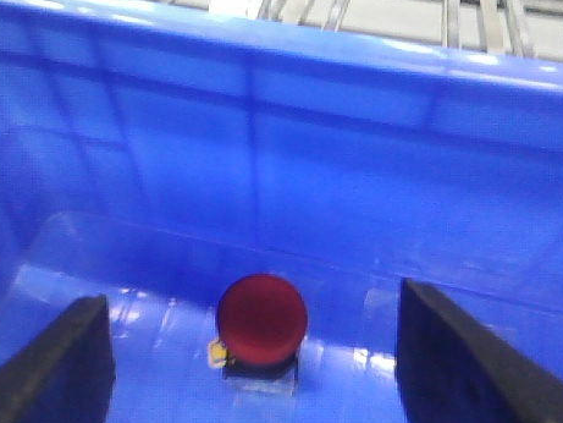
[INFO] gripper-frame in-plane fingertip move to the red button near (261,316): 0.6 cm to the right, then 6.8 cm down.
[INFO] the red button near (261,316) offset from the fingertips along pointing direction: 10.5 cm.
